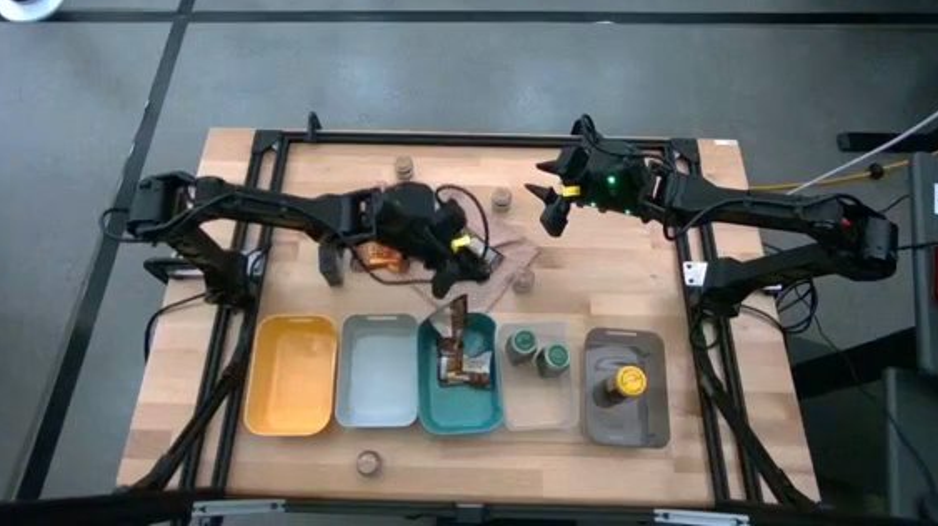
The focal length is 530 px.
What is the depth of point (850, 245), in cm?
66.7
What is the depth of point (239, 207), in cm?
69.6
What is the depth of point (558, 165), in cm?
81.5
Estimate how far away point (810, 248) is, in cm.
77.3
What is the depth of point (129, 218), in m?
0.677
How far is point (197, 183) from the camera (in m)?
0.688
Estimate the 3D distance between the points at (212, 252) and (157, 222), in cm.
17.0
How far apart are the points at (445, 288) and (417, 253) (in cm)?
8.0
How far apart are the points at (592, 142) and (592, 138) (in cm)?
0.6
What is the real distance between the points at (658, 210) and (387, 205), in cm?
38.3
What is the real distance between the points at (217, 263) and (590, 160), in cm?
62.0
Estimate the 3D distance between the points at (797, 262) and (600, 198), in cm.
30.0
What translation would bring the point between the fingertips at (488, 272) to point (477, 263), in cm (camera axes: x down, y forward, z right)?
-1.3, 1.0, -1.9
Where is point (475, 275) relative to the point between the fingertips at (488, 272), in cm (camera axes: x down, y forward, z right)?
0.3, -3.1, -2.3
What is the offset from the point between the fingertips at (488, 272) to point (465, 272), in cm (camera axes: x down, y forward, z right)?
-0.3, -3.8, -3.9
